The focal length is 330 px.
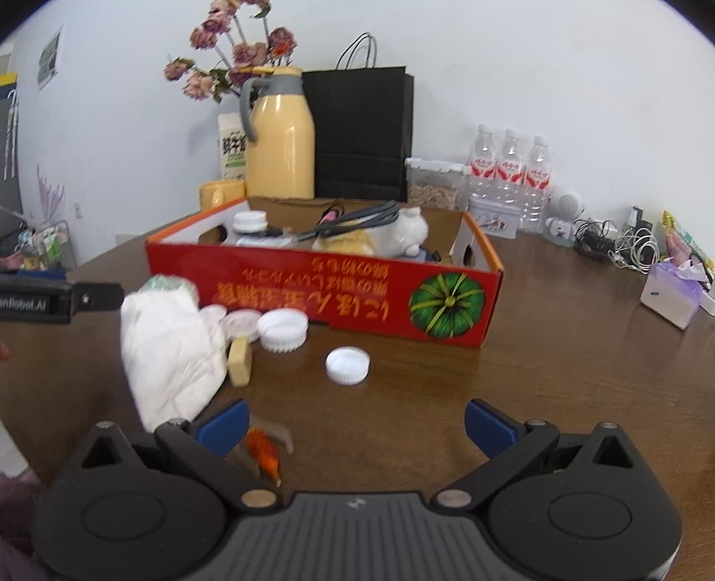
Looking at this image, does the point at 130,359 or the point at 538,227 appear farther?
the point at 538,227

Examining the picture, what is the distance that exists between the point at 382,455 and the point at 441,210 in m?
0.351

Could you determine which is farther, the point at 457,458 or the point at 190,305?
the point at 190,305

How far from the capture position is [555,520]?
0.143 feet

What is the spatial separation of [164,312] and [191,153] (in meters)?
0.921

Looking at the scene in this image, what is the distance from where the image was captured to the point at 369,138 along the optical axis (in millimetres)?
609

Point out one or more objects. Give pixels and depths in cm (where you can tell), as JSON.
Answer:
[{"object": "loose white cap", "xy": [347, 365], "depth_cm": 23.1}, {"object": "red cardboard box", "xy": [358, 297], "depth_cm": 26.3}, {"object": "tissue pack", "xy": [670, 295]}, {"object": "tan block", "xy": [239, 355], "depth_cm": 21.4}, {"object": "yellow-white plush toy", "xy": [393, 235], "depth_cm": 32.5}, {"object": "white cloth", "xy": [170, 353], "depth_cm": 20.4}]

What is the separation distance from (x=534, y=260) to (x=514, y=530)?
0.543 metres

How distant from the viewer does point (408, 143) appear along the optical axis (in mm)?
634

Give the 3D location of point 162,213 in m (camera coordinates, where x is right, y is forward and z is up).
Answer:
(-0.708, 1.011, 0.397)

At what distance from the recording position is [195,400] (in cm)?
19.3

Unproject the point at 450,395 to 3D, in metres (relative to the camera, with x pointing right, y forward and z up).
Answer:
(0.064, 0.221, -0.050)

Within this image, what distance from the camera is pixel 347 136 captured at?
0.625 meters

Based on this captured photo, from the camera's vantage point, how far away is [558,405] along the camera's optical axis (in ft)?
0.690

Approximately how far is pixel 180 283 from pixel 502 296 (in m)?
0.335

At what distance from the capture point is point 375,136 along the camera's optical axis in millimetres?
603

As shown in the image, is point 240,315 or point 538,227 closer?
point 240,315

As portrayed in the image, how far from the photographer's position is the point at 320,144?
652 mm
